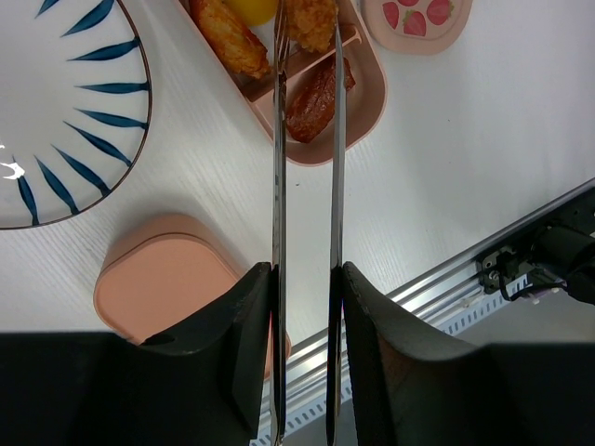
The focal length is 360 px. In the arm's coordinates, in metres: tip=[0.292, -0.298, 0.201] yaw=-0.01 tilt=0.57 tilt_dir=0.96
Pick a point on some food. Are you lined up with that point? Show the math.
Food: pixel (238, 48)
Where the gripper would land: (233, 164)
Gap right in the image ≈ 0.005 m
Gap up in the image ≈ 0.089 m
Image right, in the arm's axes = (cos(yaw), sin(yaw)) = (cos(-0.01), sin(-0.01)) = (1.000, -0.010)
Image up, in the arm's axes = (-sin(yaw), cos(yaw)) = (0.010, 1.000)
Move = gap right · image right + gap up · image up = 0.005 · (1.000, -0.010) + 0.089 · (0.010, 1.000) = (0.006, 0.089) m
New position = tip + move = (0.292, -0.298) + (0.006, 0.089) = (0.298, -0.209) m
Distance to move = √(0.006² + 0.089²) = 0.089 m
Lined up (within 0.02 m)? 0.089 ≥ 0.02, so no
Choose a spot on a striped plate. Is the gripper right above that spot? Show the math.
Striped plate: pixel (75, 79)
Where the gripper would land: (233, 164)
Gap right in the image ≈ -0.102 m
Gap up in the image ≈ 0.072 m
Image right, in the arm's axes = (cos(yaw), sin(yaw)) = (cos(-0.01), sin(-0.01)) = (1.000, -0.010)
Image up, in the arm's axes = (-sin(yaw), cos(yaw)) = (0.010, 1.000)
Move = gap right · image right + gap up · image up = -0.102 · (1.000, -0.010) + 0.072 · (0.010, 1.000) = (-0.101, 0.073) m
New position = tip + move = (0.292, -0.298) + (-0.101, 0.073) = (0.191, -0.225) m
Distance to move = √((-0.101)² + 0.073²) = 0.125 m
Lined up (within 0.02 m)? 0.125 ≥ 0.02, so no
